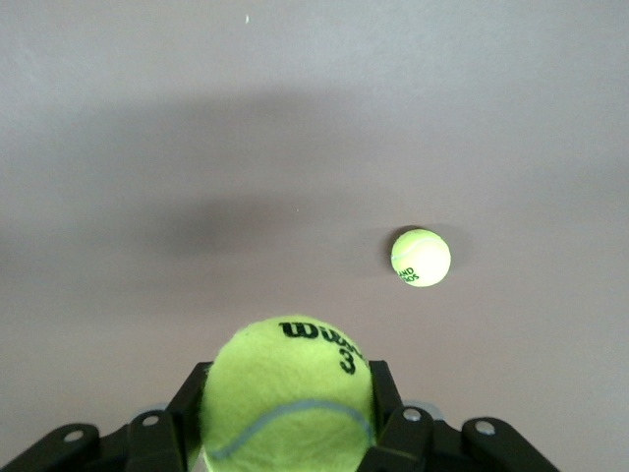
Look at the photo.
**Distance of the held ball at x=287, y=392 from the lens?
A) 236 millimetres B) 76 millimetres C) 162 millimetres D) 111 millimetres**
D

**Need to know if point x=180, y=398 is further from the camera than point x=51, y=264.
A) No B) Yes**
A

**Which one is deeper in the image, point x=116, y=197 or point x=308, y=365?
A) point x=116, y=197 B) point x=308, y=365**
A

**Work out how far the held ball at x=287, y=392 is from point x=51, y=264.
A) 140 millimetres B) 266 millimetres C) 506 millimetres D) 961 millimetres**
C

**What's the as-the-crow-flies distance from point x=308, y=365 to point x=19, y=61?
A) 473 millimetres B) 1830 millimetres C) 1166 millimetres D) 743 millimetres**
A

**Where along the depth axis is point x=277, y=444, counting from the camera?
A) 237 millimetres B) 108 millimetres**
B

